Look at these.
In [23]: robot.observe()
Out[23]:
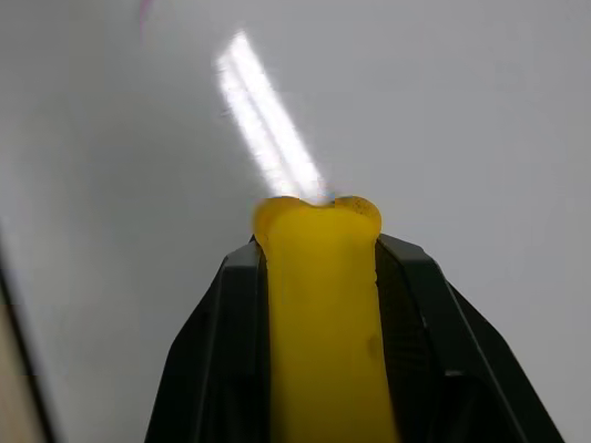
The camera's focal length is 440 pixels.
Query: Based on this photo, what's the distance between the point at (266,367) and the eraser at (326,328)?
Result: 18 millimeters.
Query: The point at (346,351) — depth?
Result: 83 millimeters.
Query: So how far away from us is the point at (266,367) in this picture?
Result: 71 millimeters.
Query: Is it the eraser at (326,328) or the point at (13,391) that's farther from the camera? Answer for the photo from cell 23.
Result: The point at (13,391).
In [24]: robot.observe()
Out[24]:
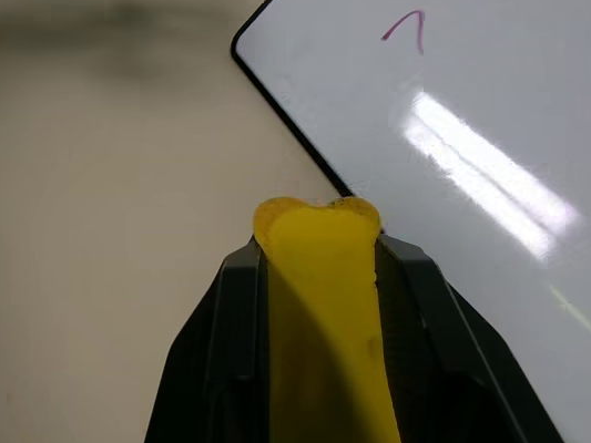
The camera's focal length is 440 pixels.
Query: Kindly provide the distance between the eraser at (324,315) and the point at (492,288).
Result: 84 millimeters.
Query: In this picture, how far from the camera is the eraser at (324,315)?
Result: 91 millimeters.
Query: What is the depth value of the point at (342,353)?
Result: 89 millimeters.
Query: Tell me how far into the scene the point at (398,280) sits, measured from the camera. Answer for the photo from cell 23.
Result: 78 millimeters.
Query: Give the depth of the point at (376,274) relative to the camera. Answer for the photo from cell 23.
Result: 91 millimeters.
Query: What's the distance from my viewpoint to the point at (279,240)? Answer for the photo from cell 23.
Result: 92 millimeters.
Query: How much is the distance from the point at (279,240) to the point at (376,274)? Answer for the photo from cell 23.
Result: 21 millimeters.
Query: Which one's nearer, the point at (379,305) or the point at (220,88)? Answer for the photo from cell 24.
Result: The point at (379,305).
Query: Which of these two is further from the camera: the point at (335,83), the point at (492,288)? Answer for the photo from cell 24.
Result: The point at (335,83).
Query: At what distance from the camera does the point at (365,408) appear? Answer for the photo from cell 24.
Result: 85 millimeters.
